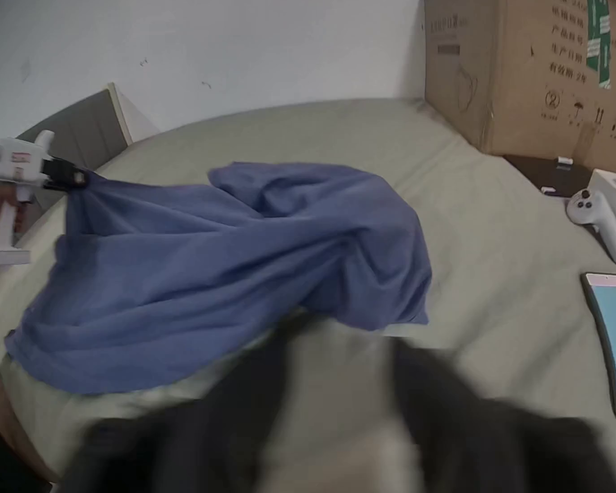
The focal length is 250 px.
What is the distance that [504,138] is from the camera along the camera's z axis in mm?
373

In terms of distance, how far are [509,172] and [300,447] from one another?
48.5cm

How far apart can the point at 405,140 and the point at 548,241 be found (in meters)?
0.350

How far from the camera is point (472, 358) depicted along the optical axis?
0.149 metres

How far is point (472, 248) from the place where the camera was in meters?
0.228

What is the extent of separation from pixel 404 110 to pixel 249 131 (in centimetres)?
48.1

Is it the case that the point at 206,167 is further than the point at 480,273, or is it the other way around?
the point at 206,167

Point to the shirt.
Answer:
(209,254)

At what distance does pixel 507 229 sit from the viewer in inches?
9.41

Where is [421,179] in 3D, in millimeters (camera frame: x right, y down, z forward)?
(167, -100, 344)

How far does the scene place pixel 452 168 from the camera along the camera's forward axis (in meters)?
0.359

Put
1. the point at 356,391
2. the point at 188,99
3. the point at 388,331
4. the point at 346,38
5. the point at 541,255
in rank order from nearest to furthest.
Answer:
1. the point at 356,391
2. the point at 388,331
3. the point at 541,255
4. the point at 346,38
5. the point at 188,99

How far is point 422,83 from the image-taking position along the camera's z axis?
79.9 cm

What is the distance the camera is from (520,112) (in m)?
0.326

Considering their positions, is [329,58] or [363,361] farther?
[329,58]

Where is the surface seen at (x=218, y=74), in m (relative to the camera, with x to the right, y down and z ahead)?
(-0.410, -0.729, 0.900)

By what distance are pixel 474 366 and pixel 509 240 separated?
0.541 feet

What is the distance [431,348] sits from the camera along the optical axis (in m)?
0.163
